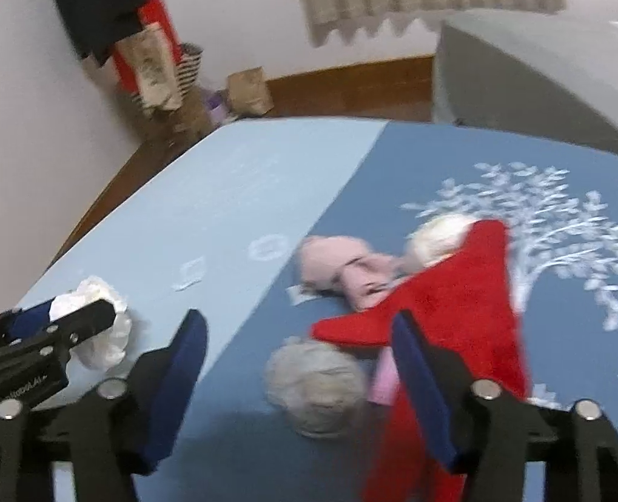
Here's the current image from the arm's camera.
between the cream pompom at (439,240) and the grey woolly ball at (317,387) which is further from camera
Answer in a sentence.
=> The cream pompom is further.
Quick one: the point at (454,226) or the point at (146,313), which is farther out from the camera? Answer in a sentence.
=> The more distant is the point at (146,313).
Does the camera see the point at (389,377) at a greater distance than the point at (574,52)?
=> nope
Can you tell how far the point at (77,414) is from the camera? Answer in a sentence.
=> It's roughly 63 mm from the lens.
I want to know how far the point at (146,313) is from the point at (77,414). Answer in a sentence.
=> The distance is about 227 mm.
What is the Euclidean distance between the cream pompom at (439,240) and the grey woolly ball at (317,387)? Answer in a sentence.
=> My estimate is 113 mm.
